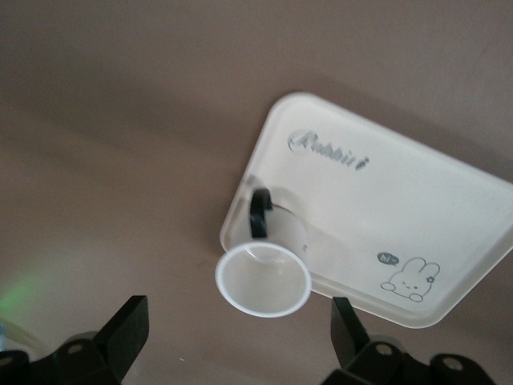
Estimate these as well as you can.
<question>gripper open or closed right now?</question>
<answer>The gripper is open, with its two black fingers well apart.</answer>
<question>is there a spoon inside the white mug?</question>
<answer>No, the mug looks empty.</answer>
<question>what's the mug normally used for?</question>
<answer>Holding drinks</answer>
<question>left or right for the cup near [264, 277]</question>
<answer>Right</answer>
